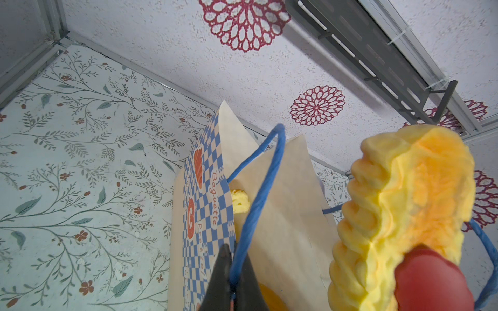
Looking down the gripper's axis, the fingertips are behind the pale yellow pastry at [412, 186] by 0.023 meters.
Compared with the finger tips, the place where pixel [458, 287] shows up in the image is lower.
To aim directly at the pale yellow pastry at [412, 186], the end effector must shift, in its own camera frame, up.
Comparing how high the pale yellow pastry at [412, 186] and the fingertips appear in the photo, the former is higher.
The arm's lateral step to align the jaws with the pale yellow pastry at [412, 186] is 0.109 meters right.
